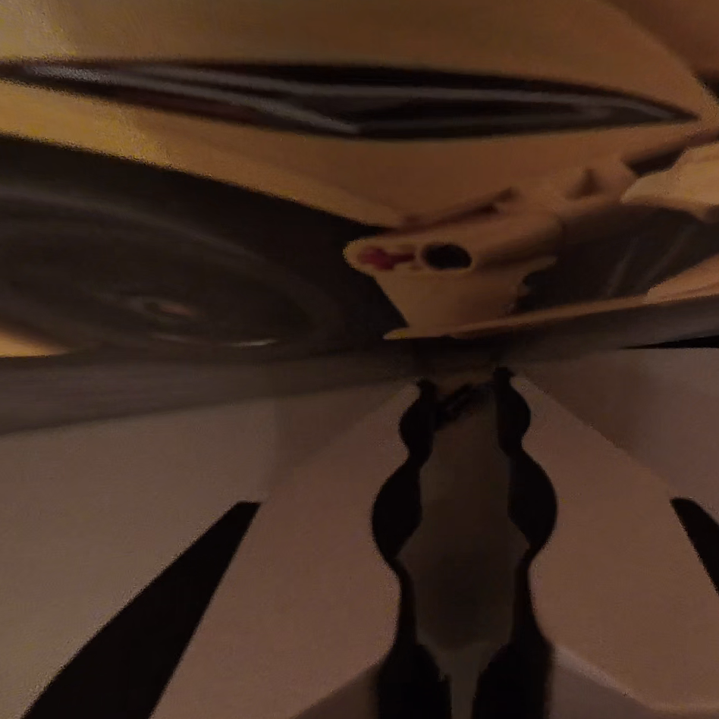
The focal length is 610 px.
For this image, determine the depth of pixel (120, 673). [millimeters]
Roughly 71 mm

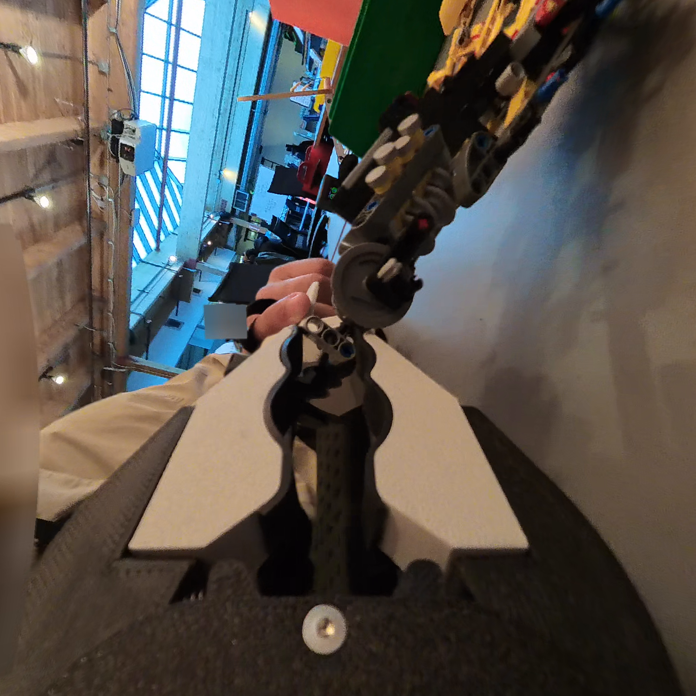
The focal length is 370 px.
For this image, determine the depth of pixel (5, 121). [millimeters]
Roughly 3366 mm

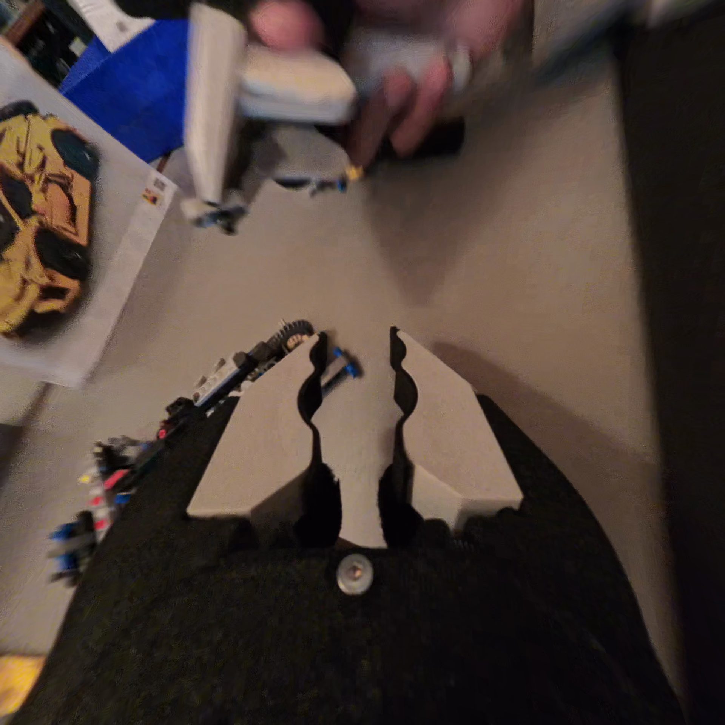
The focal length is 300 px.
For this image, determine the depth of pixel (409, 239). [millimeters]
Roughly 206 mm

